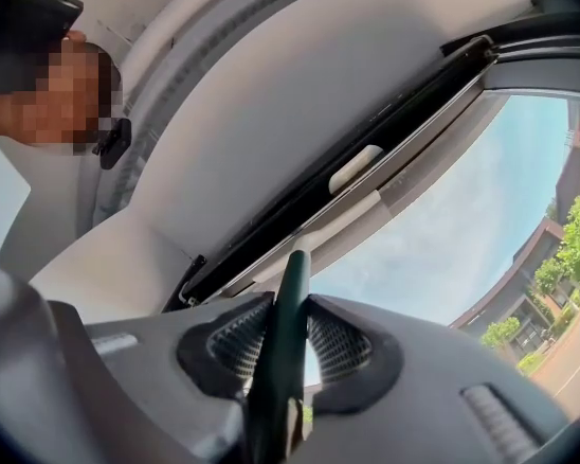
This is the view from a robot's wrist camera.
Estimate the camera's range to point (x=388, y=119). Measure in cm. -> Its depth is about 14.2 cm.
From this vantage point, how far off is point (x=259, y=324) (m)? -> Somewhere near 0.094 m.
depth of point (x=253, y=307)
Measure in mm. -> 88 mm from the camera.
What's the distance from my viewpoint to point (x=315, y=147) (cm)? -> 28.7 cm from the camera.
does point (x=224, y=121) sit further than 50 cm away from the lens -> Nope.
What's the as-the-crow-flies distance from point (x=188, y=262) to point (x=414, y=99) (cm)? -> roughly 58.4 cm
